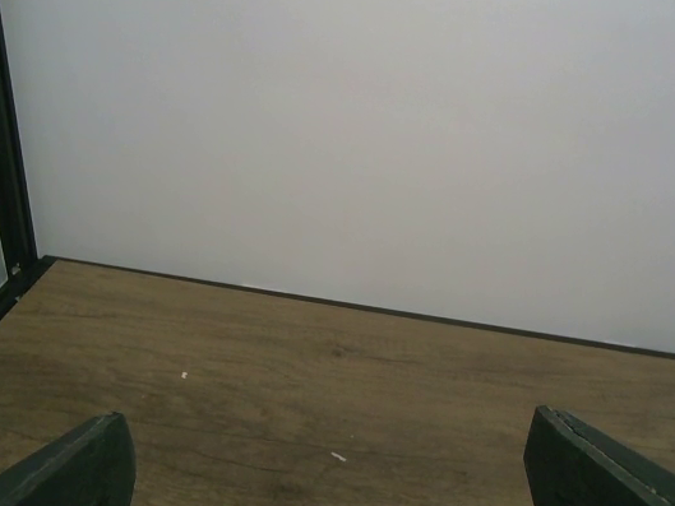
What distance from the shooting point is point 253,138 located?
23.62 inches

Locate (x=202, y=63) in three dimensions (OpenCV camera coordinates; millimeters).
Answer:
(-152, -213, 557)

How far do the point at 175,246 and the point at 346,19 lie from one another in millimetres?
359

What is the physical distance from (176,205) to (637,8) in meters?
0.57

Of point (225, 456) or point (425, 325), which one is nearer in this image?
point (225, 456)

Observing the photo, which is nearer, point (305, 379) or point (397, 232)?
point (305, 379)

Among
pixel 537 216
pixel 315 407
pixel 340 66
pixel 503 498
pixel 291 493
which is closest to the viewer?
pixel 291 493

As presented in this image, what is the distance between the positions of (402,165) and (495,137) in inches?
4.47

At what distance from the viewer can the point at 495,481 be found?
1.590 ft

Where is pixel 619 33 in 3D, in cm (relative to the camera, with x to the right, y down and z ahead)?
(30.2, -23.5, 54.0)

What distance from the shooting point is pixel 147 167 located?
0.62 metres

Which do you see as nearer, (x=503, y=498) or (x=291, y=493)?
(x=291, y=493)

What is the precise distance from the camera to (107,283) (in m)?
0.63

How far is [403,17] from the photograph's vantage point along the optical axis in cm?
53.3

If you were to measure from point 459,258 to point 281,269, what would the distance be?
243 mm

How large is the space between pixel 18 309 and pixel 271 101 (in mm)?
376

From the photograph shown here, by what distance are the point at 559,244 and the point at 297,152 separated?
0.36m

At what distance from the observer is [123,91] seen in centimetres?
57.4

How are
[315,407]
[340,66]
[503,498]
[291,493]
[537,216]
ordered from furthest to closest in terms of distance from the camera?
[537,216] > [340,66] > [315,407] > [503,498] > [291,493]

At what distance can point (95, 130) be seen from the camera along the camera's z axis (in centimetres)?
59.7

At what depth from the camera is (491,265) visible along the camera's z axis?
0.68m

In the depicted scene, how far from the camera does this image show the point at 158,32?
0.54 metres

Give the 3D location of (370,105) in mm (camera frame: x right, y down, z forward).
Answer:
(38, -170, 579)
